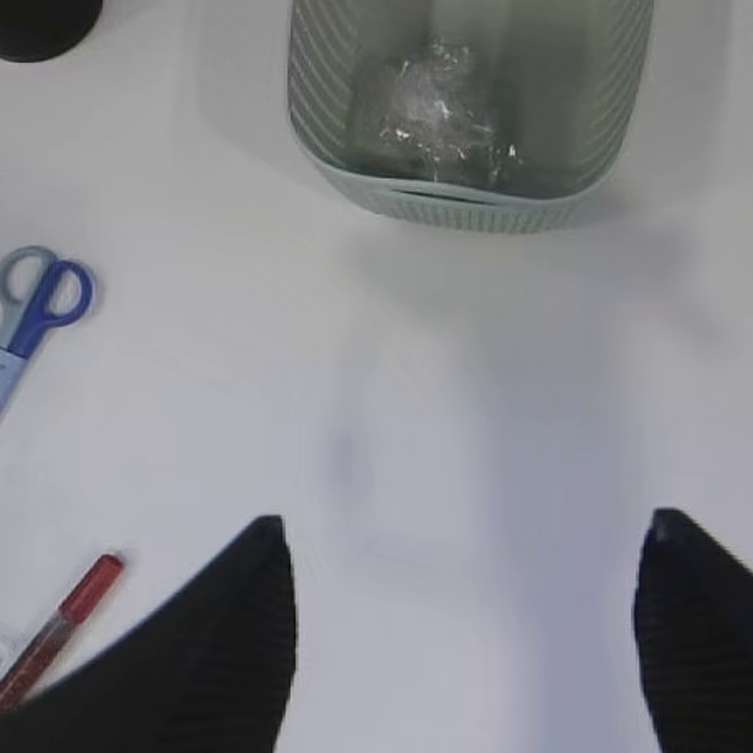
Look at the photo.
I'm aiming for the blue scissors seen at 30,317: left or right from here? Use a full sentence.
With the gripper as reference, the blue scissors seen at 30,317 sits to the left.
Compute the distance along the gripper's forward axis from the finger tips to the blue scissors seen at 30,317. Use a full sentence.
Along the tool axis, the blue scissors seen at 30,317 sits beyond the tool tip by 29.8 centimeters.
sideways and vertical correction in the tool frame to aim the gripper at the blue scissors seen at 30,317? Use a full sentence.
To line the gripper up with the blue scissors seen at 30,317 in its own frame, it should move 21.5 centimeters to the left and 7.8 centimeters down.
